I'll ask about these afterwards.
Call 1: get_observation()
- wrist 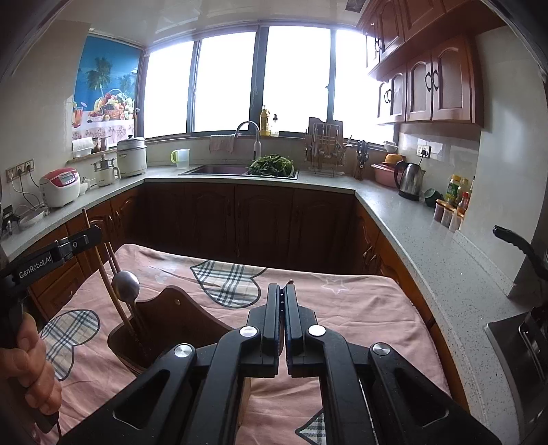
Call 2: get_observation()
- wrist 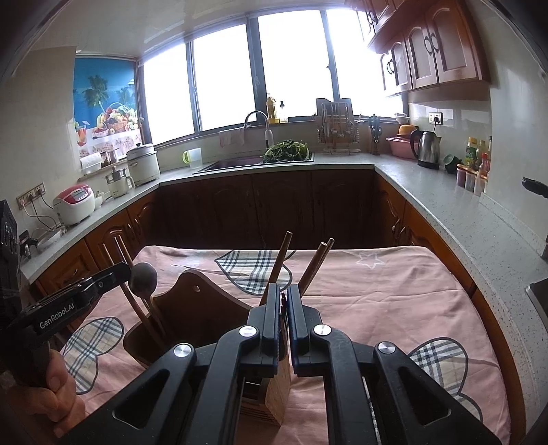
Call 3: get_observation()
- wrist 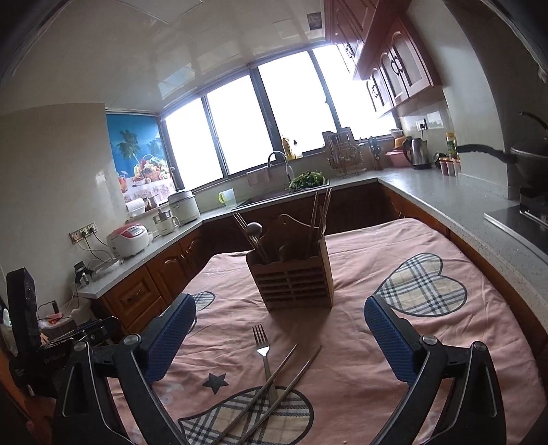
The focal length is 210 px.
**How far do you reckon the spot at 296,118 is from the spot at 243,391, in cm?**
I get 225cm.

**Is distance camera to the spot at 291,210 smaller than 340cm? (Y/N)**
Y.

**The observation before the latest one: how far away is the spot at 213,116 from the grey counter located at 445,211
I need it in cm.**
That's roughly 202cm.

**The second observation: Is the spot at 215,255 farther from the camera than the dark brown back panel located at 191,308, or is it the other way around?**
That's the spot at 215,255.

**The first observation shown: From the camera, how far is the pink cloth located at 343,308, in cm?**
I'd estimate 40cm.

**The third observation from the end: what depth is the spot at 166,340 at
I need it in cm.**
Roughly 20cm.

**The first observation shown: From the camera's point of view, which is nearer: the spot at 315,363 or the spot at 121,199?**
Closer: the spot at 315,363

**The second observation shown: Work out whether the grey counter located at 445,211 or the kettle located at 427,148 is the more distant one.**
The kettle sits farther back.

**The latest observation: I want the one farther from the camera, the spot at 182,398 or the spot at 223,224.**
Probably the spot at 223,224.

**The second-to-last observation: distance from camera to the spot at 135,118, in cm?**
Estimated at 164cm.

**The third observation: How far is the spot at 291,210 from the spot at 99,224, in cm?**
Approximately 155cm.

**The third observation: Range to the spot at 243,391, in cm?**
The depth is 25cm.

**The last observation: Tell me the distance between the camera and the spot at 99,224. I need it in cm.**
The spot at 99,224 sits about 123cm away.

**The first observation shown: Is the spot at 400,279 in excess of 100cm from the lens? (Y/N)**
N.

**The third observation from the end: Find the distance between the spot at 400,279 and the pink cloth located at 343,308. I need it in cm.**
Roughly 26cm in a straight line.

